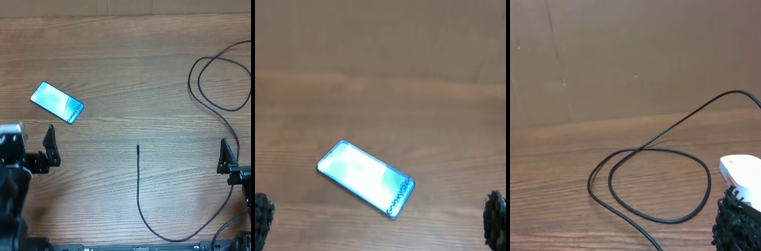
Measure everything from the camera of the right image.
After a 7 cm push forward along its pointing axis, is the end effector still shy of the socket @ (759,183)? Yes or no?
yes

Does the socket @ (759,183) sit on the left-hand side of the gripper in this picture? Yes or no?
no

